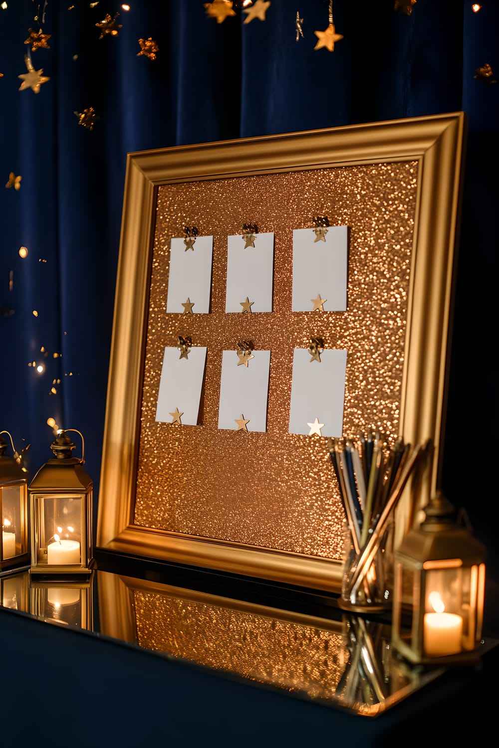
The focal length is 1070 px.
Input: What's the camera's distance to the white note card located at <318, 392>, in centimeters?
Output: around 128.2 centimeters
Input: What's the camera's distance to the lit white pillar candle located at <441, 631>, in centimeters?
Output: around 106.1 centimeters
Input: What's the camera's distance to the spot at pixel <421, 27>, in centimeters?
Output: around 130.7 centimeters
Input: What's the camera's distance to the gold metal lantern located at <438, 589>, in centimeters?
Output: around 107.5 centimeters
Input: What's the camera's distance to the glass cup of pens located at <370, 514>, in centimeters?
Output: around 118.4 centimeters
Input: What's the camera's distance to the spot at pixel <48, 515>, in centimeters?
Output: around 138.1 centimeters
